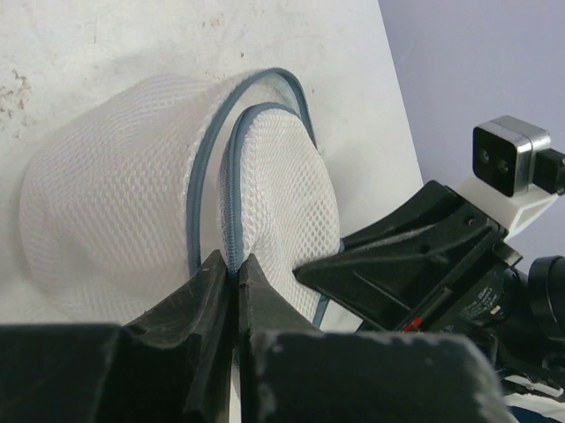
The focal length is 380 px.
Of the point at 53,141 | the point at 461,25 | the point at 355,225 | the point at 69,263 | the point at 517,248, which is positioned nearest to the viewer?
the point at 69,263

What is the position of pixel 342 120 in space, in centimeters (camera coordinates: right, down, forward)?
(7.0, -10.9, 46.7)

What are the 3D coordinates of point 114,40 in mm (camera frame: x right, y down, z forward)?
(-116, -119, 254)

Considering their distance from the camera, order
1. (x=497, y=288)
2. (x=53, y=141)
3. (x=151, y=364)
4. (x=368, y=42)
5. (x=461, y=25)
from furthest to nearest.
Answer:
(x=461, y=25), (x=368, y=42), (x=497, y=288), (x=53, y=141), (x=151, y=364)

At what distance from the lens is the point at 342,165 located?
46.2 centimetres

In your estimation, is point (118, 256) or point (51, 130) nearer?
point (118, 256)

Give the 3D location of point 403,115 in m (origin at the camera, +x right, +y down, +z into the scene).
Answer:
(0.182, -0.146, 0.596)

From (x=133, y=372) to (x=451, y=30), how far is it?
0.653m

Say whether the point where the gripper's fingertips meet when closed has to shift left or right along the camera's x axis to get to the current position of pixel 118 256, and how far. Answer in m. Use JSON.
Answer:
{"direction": "left", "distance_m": 0.056}

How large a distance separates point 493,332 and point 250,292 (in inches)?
10.78

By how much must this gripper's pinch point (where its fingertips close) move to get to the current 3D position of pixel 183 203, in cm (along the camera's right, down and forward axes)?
(-2.1, -2.2, 0.0)

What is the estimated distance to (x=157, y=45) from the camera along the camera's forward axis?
28.0 centimetres

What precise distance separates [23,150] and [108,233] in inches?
3.72

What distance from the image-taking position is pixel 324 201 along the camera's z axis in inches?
9.82

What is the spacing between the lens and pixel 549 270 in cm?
28.8

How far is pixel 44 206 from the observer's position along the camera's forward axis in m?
0.189

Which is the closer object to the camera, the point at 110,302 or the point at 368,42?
the point at 110,302

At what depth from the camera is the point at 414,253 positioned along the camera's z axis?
249 mm

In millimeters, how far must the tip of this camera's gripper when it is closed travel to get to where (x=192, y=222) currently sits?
23

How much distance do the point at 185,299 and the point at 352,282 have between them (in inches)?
7.20

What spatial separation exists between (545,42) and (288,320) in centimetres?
60.6

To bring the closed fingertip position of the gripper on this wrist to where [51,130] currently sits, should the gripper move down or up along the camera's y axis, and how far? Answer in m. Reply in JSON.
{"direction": "up", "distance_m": 0.068}

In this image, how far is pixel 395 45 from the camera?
61.8 centimetres

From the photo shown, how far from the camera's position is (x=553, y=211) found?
0.613 m

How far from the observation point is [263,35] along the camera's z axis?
37.0 cm

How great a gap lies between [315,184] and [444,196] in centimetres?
9.5

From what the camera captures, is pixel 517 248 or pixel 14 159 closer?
pixel 14 159
